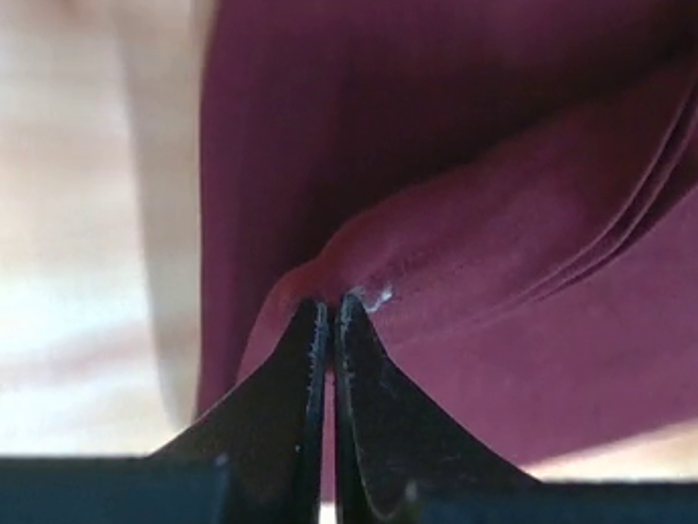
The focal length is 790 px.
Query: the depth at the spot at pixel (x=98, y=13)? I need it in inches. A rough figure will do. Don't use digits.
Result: six inches
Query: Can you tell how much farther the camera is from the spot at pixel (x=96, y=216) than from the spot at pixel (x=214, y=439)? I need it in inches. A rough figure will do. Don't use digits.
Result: five inches
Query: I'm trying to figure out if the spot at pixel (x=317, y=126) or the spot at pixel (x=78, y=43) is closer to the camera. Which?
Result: the spot at pixel (x=78, y=43)
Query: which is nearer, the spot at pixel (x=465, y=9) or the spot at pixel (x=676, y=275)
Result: the spot at pixel (x=465, y=9)
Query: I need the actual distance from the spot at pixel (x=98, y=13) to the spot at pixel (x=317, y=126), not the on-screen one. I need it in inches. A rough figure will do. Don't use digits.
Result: two inches
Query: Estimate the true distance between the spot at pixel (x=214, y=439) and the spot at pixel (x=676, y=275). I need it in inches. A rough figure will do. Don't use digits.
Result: eight inches
